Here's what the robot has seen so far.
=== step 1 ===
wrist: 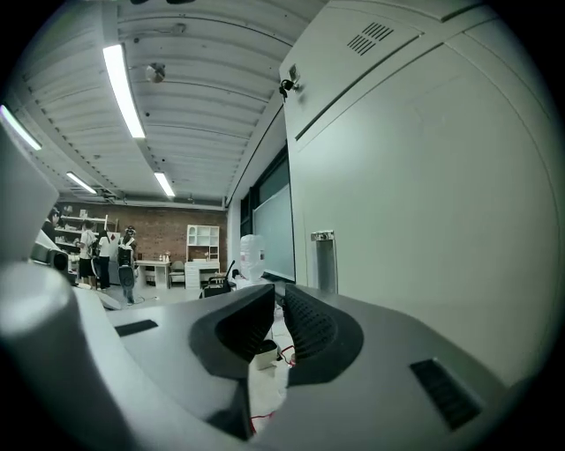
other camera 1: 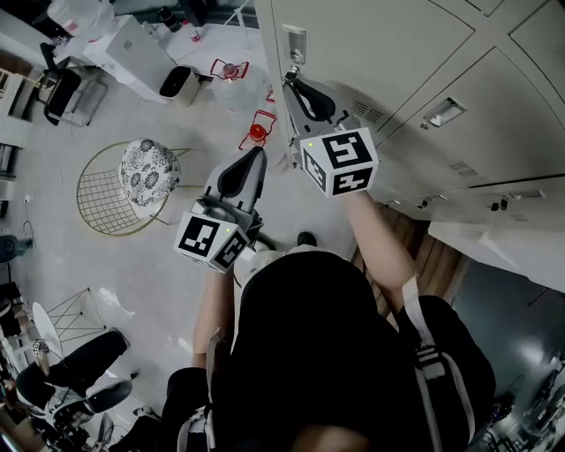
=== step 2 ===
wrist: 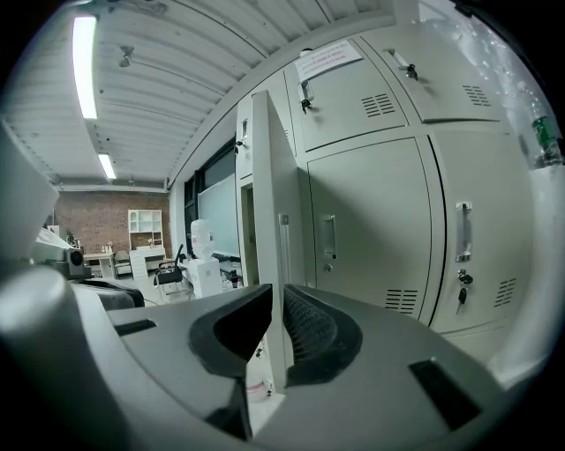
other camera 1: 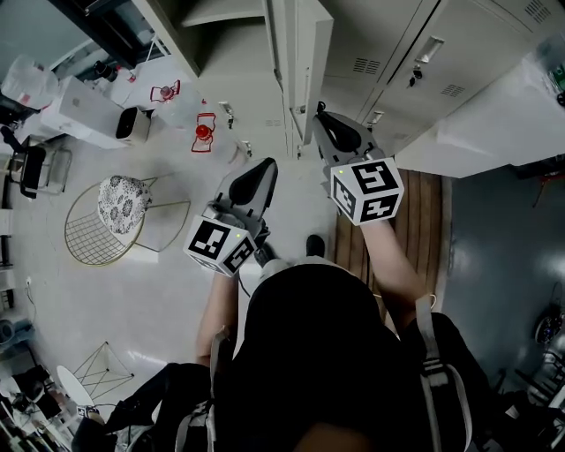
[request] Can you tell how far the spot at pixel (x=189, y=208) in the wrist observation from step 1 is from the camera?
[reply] 3.94 meters
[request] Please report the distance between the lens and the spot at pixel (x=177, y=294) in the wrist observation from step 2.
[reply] 2.05 meters
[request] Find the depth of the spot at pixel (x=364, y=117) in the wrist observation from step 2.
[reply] 0.24 meters
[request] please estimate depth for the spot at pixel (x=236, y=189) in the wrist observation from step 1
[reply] 3.30 meters
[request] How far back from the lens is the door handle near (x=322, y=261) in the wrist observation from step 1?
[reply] 0.16 meters
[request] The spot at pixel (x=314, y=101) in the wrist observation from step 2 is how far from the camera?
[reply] 0.31 meters
